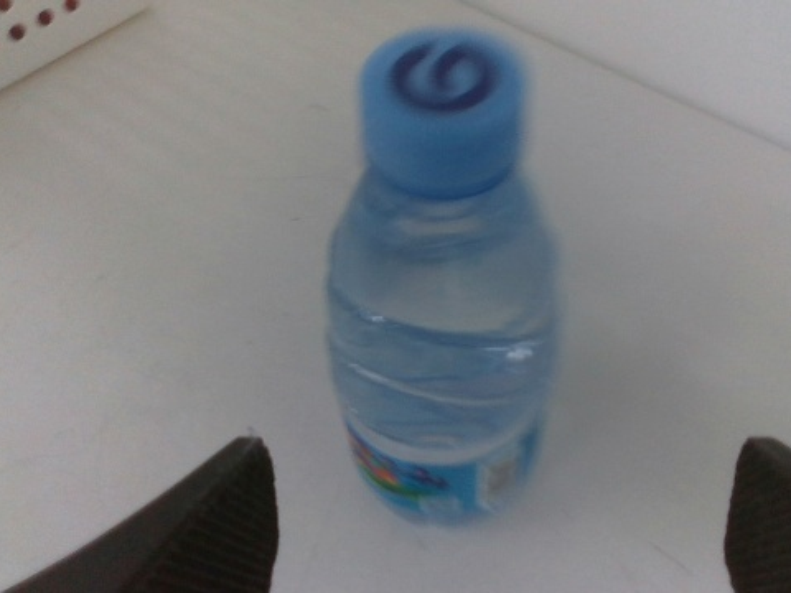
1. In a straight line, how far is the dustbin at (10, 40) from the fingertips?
Roughly 38.1 centimeters.
